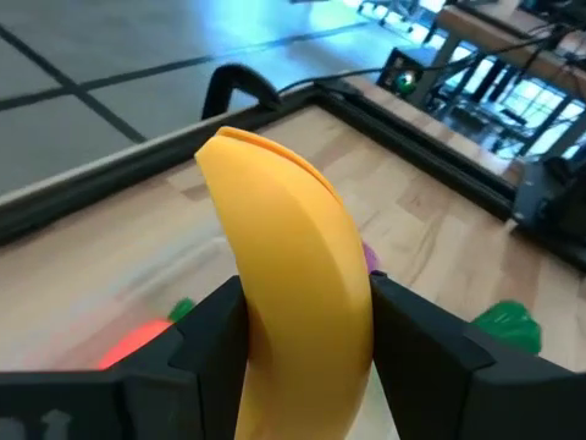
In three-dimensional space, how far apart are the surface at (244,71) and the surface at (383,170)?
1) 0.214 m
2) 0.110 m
1)
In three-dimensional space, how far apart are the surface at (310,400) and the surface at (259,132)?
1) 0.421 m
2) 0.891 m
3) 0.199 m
1)
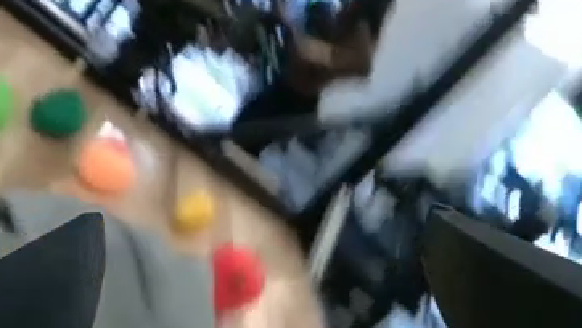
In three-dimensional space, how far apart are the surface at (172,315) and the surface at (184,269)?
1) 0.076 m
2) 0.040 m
2)
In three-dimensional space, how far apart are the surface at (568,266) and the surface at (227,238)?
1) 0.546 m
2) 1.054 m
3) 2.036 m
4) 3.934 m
1)
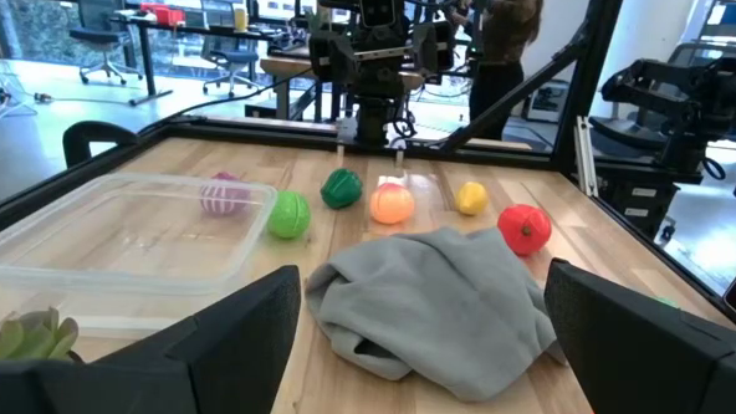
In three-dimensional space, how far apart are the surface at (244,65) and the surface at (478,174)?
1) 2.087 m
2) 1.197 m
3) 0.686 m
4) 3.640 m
4)
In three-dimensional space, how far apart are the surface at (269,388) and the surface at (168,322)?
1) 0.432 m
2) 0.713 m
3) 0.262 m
3)
